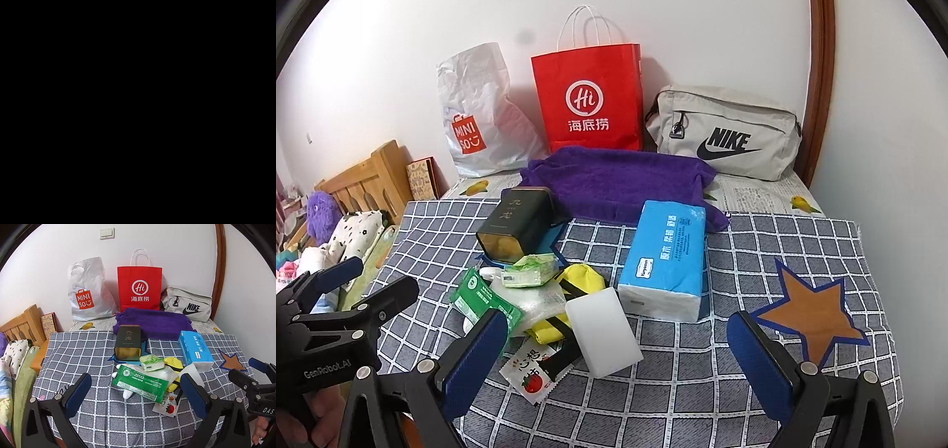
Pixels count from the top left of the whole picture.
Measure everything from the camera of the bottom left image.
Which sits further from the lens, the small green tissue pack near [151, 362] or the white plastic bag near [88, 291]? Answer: the white plastic bag
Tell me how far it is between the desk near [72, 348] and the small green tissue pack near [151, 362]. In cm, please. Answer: 31.5 cm
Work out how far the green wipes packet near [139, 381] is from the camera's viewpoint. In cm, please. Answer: 23.6 cm
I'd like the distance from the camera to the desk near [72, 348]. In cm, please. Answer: 36.9 cm
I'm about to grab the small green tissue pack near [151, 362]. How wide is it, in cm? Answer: 6.0 cm
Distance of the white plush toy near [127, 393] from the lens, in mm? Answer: 236 mm
